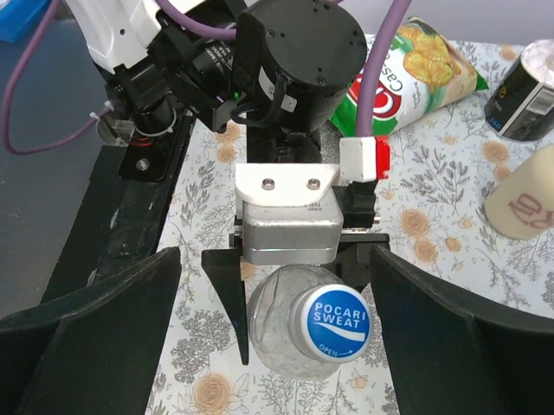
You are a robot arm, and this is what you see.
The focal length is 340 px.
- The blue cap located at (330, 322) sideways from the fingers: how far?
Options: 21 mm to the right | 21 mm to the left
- 21 mm to the right
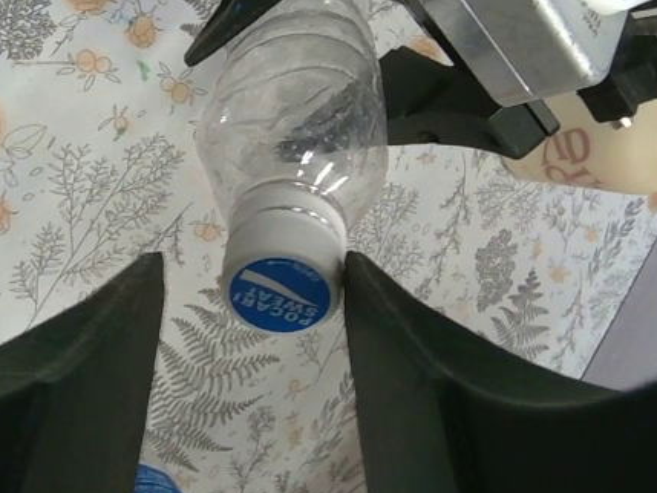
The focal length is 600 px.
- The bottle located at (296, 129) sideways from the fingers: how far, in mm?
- 12 mm to the right
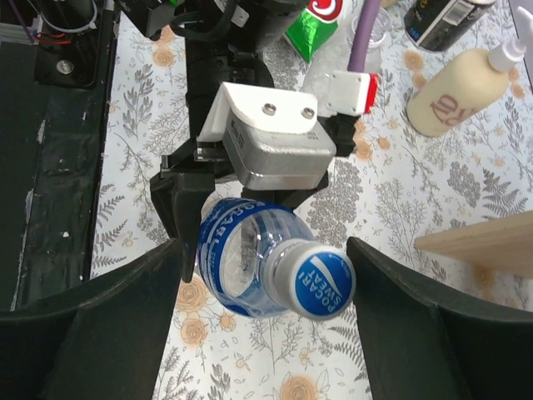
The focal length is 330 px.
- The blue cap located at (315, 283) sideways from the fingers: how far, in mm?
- 20 mm to the right
